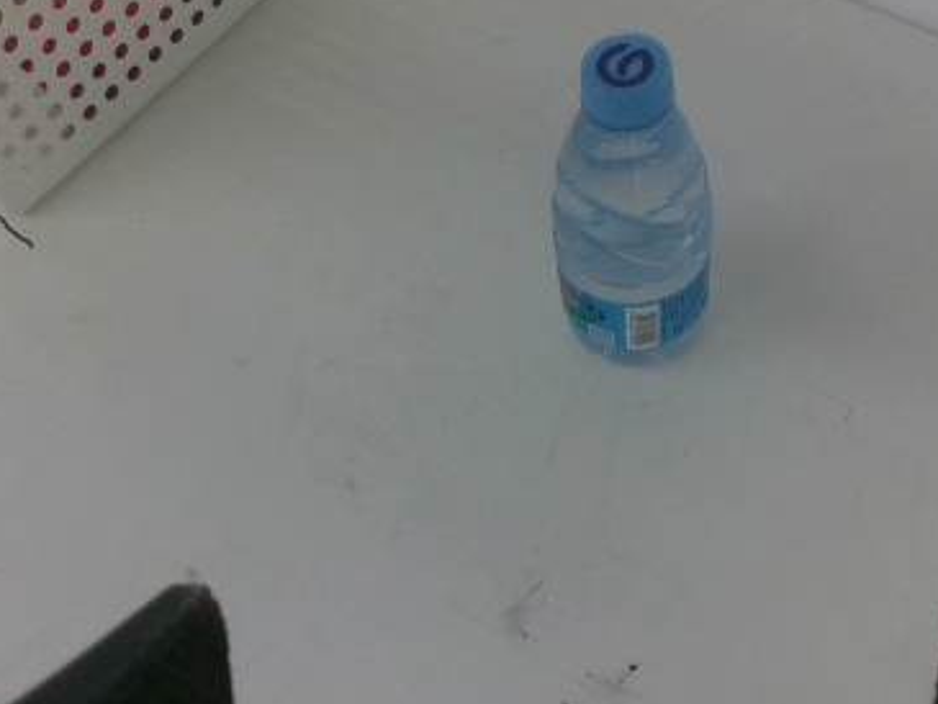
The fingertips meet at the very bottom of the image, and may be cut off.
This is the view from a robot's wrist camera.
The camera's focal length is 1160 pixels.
- Which direction, left or right, aligns the end effector with the bottle at [630, 188]? Format: JSON
- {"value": "right"}
- How far forward is the bottle at [630, 188], measured from the fingertips along where the gripper points? In m, please. Format: JSON
- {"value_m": 0.321}
